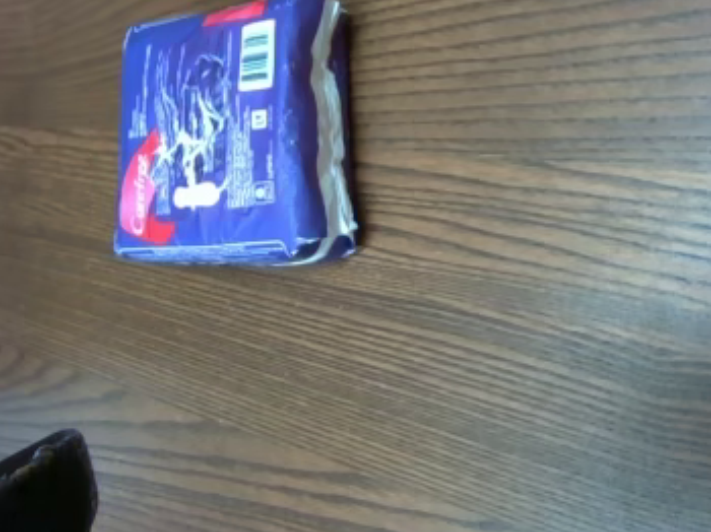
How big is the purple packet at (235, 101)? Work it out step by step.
True size ≈ 12.2 cm
Edge pixels: (235, 7), (235, 262)
Apparent size = 262 − 7 = 255 px
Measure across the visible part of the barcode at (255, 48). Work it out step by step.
True size ≈ 3.2 cm
Edge pixels: (255, 23), (255, 90)
Apparent size = 90 − 23 = 67 px
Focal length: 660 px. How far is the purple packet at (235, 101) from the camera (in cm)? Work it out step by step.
Depth = focal length × true size / apparent size = 660 × 12.2 / 255 = 31.6 cm
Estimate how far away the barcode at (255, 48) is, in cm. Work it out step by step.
Depth = focal length × true size / apparent size = 660 × 3.2 / 67 = 31.5 cm
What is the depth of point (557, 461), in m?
0.284
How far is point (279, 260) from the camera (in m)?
0.311
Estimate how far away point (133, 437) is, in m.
0.410
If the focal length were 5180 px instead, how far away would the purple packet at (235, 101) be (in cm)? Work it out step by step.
Depth = focal length × true size / apparent size = 5180 × 12.2 / 255 = 247.8 cm
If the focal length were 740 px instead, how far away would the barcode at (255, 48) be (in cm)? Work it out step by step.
Depth = focal length × true size / apparent size = 740 × 3.2 / 67 = 35.3 cm
